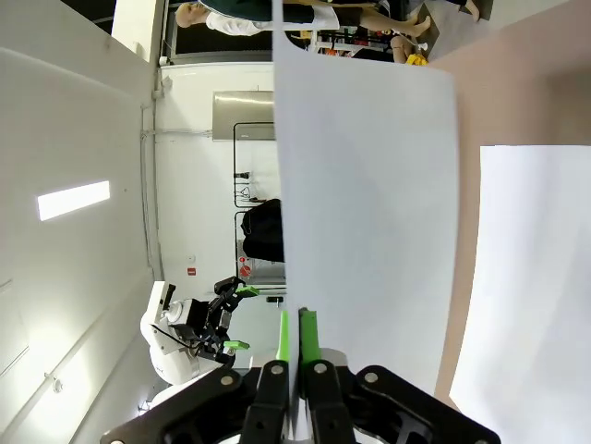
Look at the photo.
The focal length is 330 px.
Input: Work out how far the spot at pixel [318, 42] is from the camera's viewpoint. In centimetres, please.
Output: The camera is 251.6 cm from the spot at pixel [318, 42].
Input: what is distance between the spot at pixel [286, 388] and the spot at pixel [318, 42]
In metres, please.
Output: roughly 2.939 m
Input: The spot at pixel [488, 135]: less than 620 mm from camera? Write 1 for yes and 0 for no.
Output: 1
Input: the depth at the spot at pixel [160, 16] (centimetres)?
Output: About 352.9 cm from the camera.
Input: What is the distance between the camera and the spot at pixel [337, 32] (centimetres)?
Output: I'd estimate 242.2 cm.
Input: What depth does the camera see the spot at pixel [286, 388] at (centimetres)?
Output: About 9.2 cm from the camera.
